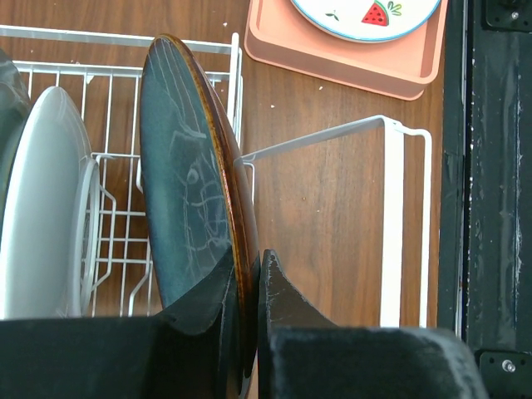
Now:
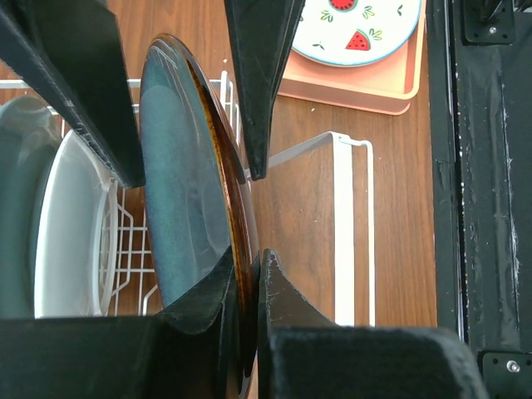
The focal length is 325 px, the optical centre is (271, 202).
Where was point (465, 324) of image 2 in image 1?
[463, 323]
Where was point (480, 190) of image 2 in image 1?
[489, 186]
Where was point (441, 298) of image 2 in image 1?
[442, 296]
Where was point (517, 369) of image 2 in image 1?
[512, 369]
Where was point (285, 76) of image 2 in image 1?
[293, 47]
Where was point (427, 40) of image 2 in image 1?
[447, 20]
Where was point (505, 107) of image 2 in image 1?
[520, 100]
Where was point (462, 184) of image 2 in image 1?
[471, 178]
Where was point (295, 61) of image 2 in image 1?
[306, 30]
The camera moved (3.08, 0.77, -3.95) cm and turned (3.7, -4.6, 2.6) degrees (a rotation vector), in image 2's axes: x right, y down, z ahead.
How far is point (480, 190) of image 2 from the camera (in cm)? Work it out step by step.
In image 1: (489, 186)
Lens distortion: small
With the camera's turn undone = (489, 186) rotated by (-3.7, 4.6, -2.6) degrees = (528, 196)
Shift in x = 528 - 480 = 48 px
Pixels from centre = 528 - 271 = 257 px
Depth = (focal length * move right - pixels from centre * move ahead) / shift = (325 * 3.08 - 257 * (-3.95)) / 48 = (1001 - (-1015.15)) / 48 = 2016.15 / 48 = 42.0 cm
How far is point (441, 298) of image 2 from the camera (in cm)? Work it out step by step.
In image 1: (442, 296)
Lens distortion: small
With the camera's turn undone = (442, 296) rotated by (-3.7, 4.6, -2.6) degrees = (486, 315)
Shift in x = 486 - 441 = 45 px
Pixels from centre = 486 - 271 = 215 px
Depth = (focal length * move right - pixels from centre * move ahead) / shift = (325 * 3.08 - 215 * (-3.95)) / 45 = (1001 - (-849.25)) / 45 = 1850.25 / 45 = 41.1 cm
